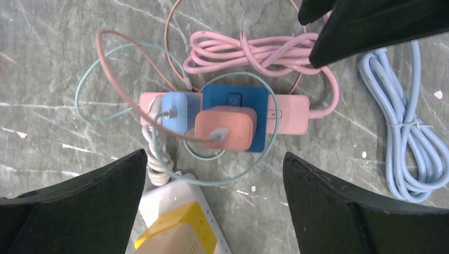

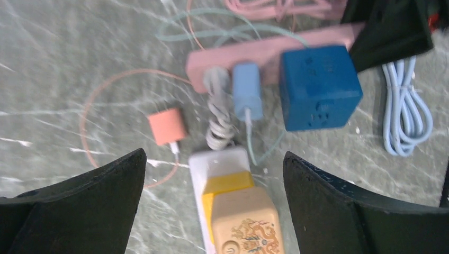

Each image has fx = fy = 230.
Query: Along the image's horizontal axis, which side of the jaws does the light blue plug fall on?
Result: right
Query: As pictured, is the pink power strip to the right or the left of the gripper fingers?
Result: right
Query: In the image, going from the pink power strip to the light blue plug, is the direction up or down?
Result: down
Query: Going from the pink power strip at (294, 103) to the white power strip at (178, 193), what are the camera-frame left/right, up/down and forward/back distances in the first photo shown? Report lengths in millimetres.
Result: left 133, down 108, forward 31
